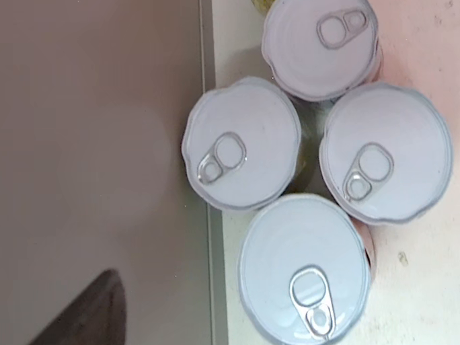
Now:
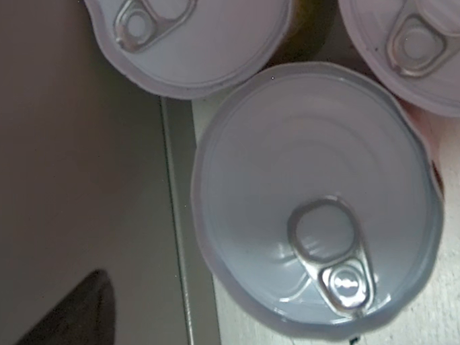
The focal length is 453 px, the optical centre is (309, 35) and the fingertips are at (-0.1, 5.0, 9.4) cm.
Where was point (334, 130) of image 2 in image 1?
[315, 230]
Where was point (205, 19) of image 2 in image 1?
[248, 167]
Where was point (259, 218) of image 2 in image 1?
[273, 279]
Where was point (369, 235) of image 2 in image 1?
[333, 289]
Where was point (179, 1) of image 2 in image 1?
[236, 157]
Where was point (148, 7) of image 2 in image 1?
[218, 159]
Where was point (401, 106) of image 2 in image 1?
[350, 219]
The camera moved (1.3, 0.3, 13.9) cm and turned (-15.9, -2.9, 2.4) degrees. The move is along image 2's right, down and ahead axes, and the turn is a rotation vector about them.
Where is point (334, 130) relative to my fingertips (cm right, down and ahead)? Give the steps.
Match in image 1: (315, 230)
Lens distortion: small, but non-square pixels can throw off triangulation
Estimated depth ~ 13.0 cm
Right of the camera ~ 0.7 cm
Down from the camera ~ 2.5 cm
From the fingertips = (right, down, depth) - fingertips = (0.7, 2.5, 13.0) - (-0.1, 5.0, 9.4) = (0.8, -2.5, 3.6) cm
Between the fingers? no
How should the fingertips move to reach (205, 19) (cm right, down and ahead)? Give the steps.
Match in image 1: (248, 167)
Lens distortion: small
Without the rotation = (248, 167) rotated by (15.9, 2.9, -2.4) degrees = (276, 39)
Disparity in x = 276 - 205 = 71 px
Pixels from centre = 276 - 309 = -33 px
Depth = (focal length * move right - pixels from centre * move ahead) / disparity = (453 * 1.3 - (-33) * 13.9) / 71 = (588.9 - (-458.7)) / 71 = 1047.6 / 71 = 14.8 cm
Right of the camera = (x - centre x) * depth / focal length = (205 - 309) * 14.8 / 453 = -3.4 cm
Down from the camera = (y - centre y) * depth / focal length = (19 - 35) * 14.8 / 453 = -0.5 cm
From the fingertips = (right, down, depth) - fingertips = (-3.4, -0.5, 14.8) - (-0.1, 5.0, 9.4) = (-3.3, -5.5, 5.4) cm
Between the fingers? no
